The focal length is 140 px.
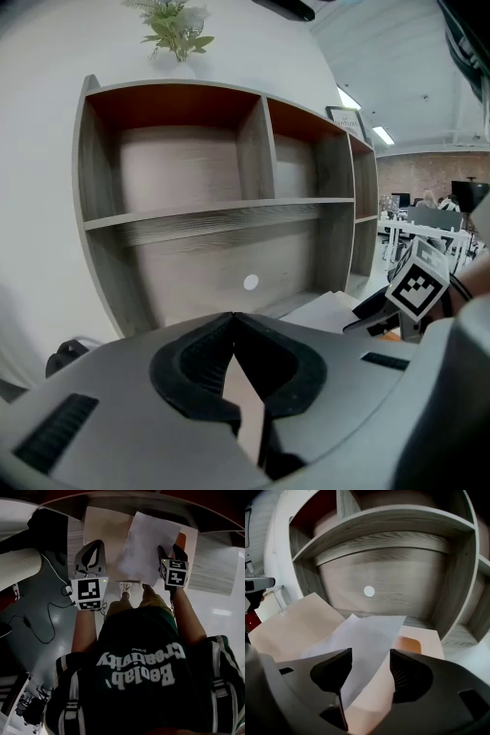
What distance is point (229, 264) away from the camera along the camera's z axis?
1.277 ft

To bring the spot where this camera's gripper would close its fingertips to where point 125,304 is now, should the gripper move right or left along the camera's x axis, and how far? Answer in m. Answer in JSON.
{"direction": "left", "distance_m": 0.231}

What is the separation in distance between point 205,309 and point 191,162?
39.0 centimetres

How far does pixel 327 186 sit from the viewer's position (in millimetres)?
461

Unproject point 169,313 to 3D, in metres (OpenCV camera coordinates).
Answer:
(-0.204, 0.188, 0.342)

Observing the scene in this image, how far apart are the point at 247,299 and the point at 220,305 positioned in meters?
0.092

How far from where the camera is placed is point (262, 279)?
1.485 feet

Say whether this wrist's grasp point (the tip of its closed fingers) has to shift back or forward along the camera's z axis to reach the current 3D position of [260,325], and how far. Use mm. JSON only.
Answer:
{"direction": "back", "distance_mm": 25}

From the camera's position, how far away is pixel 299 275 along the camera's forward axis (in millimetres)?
532

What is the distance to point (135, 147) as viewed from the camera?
0.236 meters

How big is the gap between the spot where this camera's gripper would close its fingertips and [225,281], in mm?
295

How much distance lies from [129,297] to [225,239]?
10.39 inches

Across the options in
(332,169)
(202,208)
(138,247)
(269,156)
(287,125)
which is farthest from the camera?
(332,169)

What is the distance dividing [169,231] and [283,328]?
0.301 meters

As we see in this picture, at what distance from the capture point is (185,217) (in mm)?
302

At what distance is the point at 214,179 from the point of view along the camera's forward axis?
33.1cm

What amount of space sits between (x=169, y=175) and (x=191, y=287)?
282mm

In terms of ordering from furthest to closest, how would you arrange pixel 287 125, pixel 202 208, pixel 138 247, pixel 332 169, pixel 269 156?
pixel 332 169, pixel 287 125, pixel 138 247, pixel 269 156, pixel 202 208

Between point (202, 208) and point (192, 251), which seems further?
point (192, 251)

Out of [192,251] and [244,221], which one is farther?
[244,221]

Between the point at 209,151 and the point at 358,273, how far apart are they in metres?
0.820

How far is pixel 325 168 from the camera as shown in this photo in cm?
44.8

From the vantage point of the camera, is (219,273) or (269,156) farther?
(219,273)

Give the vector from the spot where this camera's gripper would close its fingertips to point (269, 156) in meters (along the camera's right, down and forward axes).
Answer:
(0.048, -0.214, 0.130)

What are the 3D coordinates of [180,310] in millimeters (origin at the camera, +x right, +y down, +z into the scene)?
(-172, 182, 356)

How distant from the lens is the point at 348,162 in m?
0.371

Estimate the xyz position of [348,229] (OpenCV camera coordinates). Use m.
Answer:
(0.339, -0.051, 0.428)
